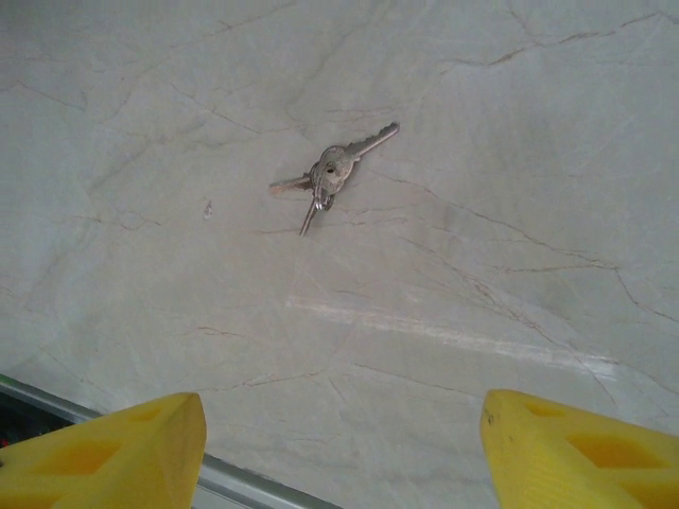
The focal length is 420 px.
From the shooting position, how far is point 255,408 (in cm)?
24.7

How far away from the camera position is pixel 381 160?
0.18 meters

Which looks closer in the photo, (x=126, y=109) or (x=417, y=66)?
(x=417, y=66)

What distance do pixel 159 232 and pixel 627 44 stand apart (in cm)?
23.5

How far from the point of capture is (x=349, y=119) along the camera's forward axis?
183 millimetres

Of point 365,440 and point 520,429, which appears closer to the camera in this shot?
point 520,429

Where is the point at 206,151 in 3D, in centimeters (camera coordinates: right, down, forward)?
(-6.7, -5.5, 21.8)

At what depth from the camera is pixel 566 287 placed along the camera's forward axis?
16.4 cm

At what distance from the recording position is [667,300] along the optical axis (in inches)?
5.95

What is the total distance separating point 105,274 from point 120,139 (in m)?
0.09

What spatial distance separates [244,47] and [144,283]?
153mm

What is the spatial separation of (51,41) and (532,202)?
10.97 inches

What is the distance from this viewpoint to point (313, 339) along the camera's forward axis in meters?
0.22

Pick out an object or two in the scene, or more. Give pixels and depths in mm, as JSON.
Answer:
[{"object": "metal strip", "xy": [244, 481], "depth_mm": 261}]

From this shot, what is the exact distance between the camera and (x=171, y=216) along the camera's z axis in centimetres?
23.8

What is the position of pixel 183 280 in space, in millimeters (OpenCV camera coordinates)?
(-90, 15, 246)

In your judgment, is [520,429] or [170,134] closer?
[520,429]

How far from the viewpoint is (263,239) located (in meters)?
0.22
